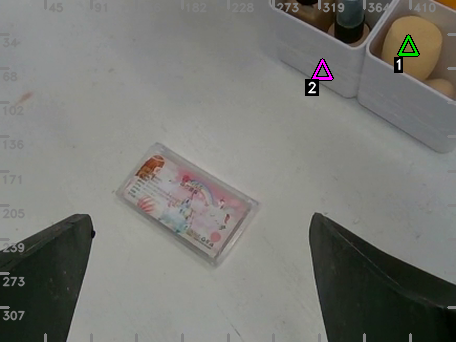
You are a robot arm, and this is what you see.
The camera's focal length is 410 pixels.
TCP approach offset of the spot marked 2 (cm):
22.5
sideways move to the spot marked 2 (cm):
9.8 to the right
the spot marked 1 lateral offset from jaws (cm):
14.1 to the right
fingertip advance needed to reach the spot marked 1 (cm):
17.8
